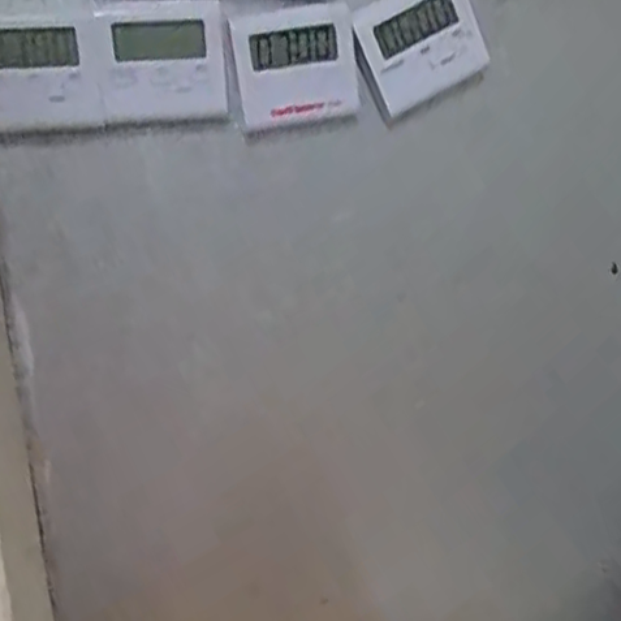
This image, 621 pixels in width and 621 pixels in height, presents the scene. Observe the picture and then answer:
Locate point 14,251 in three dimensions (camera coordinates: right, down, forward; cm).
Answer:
(-14.2, -2.8, 39.3)

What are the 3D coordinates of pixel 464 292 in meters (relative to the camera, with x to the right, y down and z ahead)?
(0.093, -0.011, 0.491)

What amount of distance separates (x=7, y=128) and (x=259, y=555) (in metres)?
0.301

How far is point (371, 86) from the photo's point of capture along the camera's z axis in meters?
0.395

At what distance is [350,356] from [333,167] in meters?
0.120

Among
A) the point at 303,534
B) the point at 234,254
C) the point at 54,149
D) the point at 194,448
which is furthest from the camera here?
the point at 303,534

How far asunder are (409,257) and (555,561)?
10.18 inches

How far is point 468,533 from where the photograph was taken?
0.558 m

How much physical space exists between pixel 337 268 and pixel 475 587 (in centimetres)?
26.6

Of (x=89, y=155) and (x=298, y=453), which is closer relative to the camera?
(x=89, y=155)

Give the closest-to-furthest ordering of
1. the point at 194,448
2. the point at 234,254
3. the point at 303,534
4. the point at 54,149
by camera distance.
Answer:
the point at 54,149, the point at 234,254, the point at 194,448, the point at 303,534

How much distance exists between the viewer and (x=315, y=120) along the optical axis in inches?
15.67

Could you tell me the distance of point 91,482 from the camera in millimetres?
447

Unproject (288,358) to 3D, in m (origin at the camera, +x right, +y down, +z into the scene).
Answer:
(-0.013, 0.028, 0.463)

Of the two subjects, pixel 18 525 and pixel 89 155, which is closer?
pixel 89 155

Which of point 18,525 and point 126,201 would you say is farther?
point 18,525

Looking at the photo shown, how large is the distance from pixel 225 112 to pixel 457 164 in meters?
0.133

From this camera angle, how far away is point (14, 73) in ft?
1.191

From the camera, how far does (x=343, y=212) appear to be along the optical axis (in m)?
0.432

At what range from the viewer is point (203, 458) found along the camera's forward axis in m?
0.473

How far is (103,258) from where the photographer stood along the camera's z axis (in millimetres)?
400

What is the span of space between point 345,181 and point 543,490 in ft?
0.904

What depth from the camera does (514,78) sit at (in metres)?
0.431
